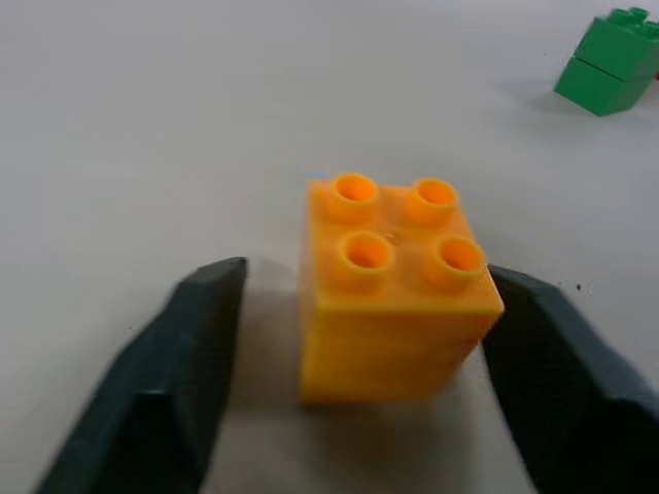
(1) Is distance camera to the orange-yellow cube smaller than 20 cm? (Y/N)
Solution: Y
